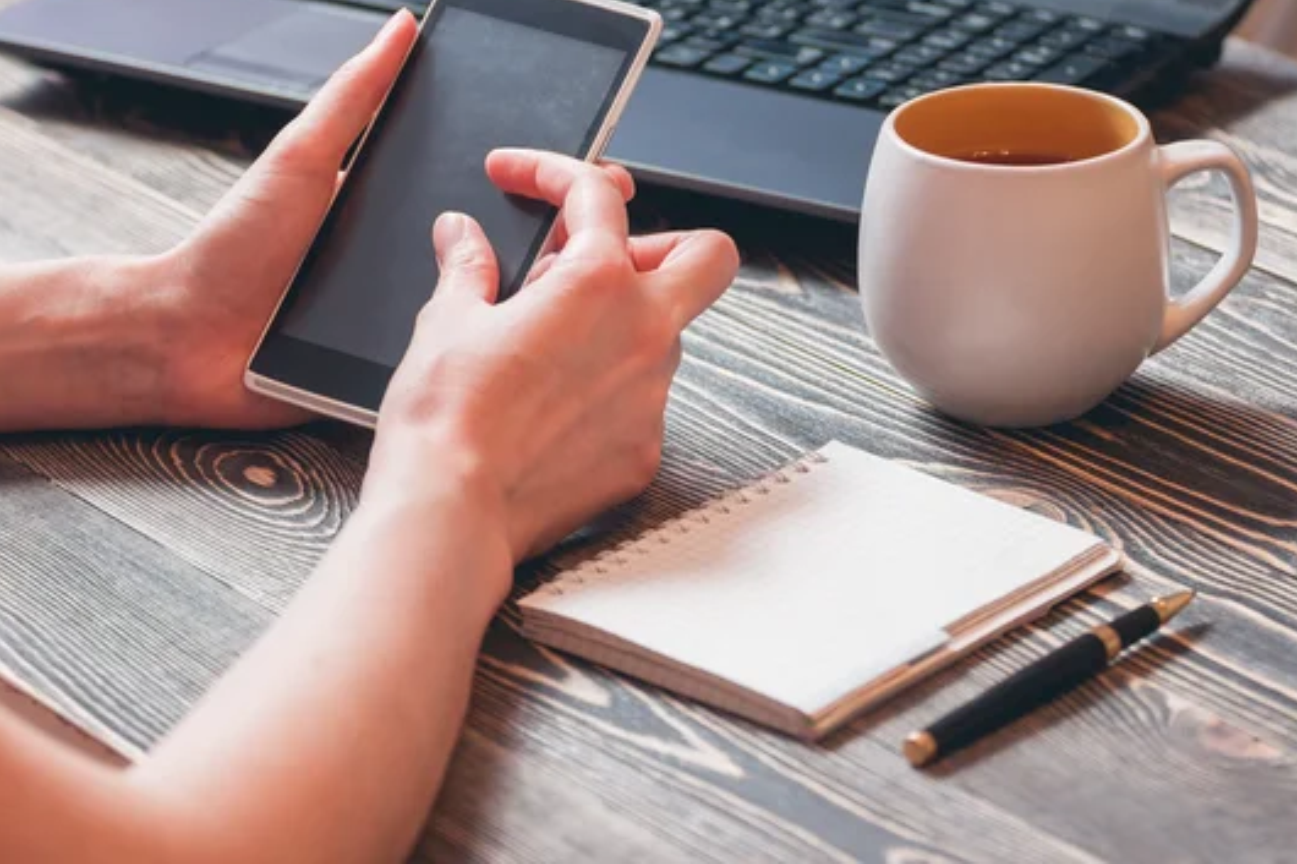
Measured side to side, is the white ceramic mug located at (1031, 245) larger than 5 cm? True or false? true
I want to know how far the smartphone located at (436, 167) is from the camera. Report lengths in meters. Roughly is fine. 0.89 m
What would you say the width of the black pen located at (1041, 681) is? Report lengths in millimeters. 10 mm
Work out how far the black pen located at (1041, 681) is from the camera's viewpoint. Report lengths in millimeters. 755 mm
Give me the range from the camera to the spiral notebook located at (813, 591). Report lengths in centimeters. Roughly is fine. 79 cm
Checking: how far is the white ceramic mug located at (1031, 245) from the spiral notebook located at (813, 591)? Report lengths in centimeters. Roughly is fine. 13 cm
